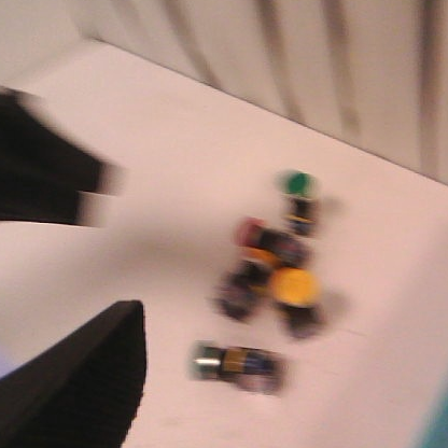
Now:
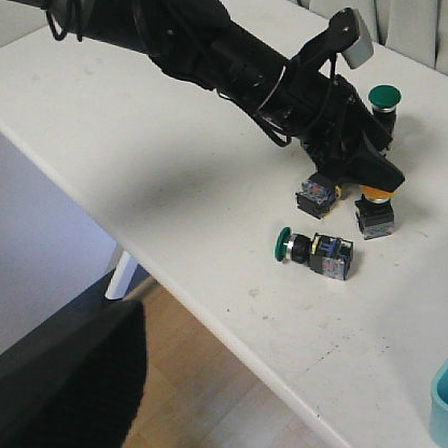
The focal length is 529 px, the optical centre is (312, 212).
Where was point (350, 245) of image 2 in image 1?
[274, 356]
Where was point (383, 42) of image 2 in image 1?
[301, 121]
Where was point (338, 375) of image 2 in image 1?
out of view
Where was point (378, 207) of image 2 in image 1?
[301, 310]
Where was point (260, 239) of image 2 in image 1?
[177, 356]
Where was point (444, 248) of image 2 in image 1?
[377, 345]
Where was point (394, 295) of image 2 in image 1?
[327, 408]
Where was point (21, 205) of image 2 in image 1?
out of view
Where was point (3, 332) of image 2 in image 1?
out of view
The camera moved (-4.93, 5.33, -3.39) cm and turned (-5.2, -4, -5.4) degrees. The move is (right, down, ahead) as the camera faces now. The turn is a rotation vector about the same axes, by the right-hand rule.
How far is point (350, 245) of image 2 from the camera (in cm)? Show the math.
In image 1: (274, 356)
Lens distortion: small
With the camera's turn undone = (274, 356) rotated by (5.2, 4, 5.4) degrees = (301, 303)
Disparity in y = 303 - 245 = 58 px
Pixels from centre = 303 - 212 = 91 px
Depth = (focal length * move down - pixels from centre * move ahead) / disparity = (529 * 5.33 - 91 * (-3.39)) / 58 = (2819.57 - (-308.49)) / 58 = 3128.06 / 58 = 53.9 cm
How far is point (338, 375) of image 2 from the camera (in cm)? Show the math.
In image 1: out of view, so can't triangulate
Depth ~ 48.4 cm
